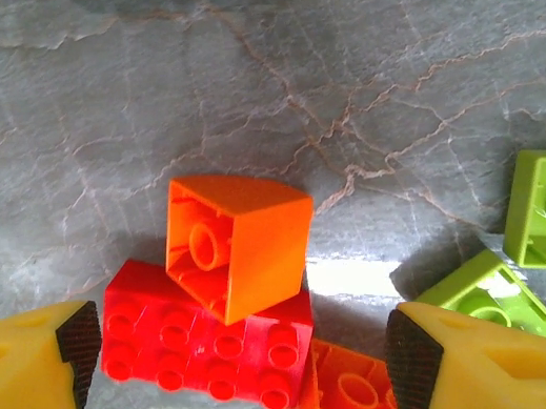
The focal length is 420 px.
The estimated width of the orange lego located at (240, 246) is 0.042 meters.
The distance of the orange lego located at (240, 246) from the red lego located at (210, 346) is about 0.042 meters.
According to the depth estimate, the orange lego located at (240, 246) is 0.103 meters from the camera.
